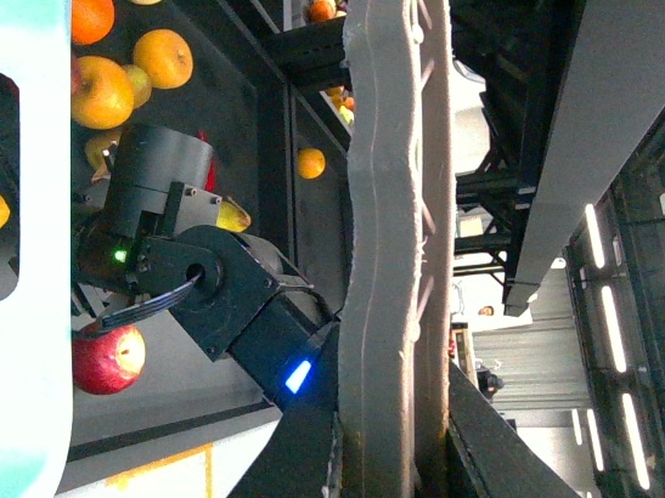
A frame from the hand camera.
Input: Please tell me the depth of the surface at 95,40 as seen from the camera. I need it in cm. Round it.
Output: 57
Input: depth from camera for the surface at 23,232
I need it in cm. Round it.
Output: 22
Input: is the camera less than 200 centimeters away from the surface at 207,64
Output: yes
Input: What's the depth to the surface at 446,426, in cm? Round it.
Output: 7
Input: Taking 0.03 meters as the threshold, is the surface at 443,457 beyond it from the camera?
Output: yes
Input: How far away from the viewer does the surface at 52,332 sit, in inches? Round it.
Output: 9
